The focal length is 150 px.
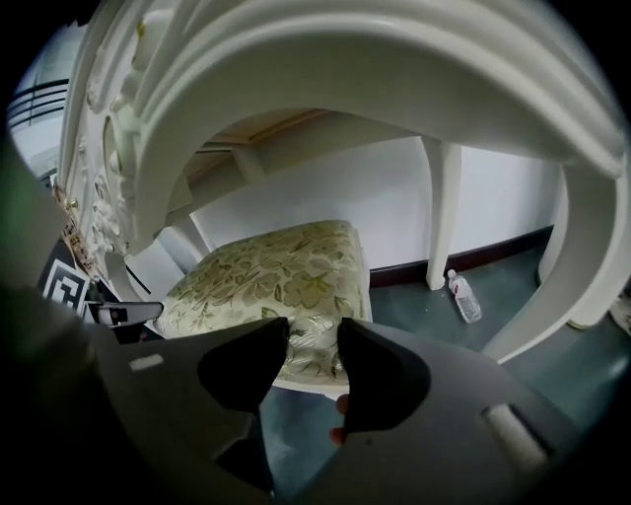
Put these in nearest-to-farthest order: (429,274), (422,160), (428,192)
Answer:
(422,160) < (428,192) < (429,274)

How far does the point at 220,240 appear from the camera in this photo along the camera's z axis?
61.4 cm

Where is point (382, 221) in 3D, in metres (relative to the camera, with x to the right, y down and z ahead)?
(0.210, -0.085, 0.459)

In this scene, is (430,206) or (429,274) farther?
(429,274)

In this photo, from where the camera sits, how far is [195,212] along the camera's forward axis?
549mm

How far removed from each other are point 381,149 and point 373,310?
53.4 cm

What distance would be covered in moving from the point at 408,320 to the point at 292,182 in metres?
0.596

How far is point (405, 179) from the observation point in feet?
1.221

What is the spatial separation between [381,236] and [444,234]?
0.652 feet

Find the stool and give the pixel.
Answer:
[287,272]

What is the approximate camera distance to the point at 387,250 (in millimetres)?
514

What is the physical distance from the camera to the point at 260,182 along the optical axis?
0.449 m

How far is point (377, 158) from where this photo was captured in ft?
1.172

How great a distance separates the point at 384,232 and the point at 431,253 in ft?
0.562

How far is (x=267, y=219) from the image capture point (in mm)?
521

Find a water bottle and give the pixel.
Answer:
[463, 295]

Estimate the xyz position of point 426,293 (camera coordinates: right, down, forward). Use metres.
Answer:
(0.423, 0.178, 0.491)

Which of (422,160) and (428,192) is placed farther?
(428,192)

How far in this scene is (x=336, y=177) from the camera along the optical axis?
407mm
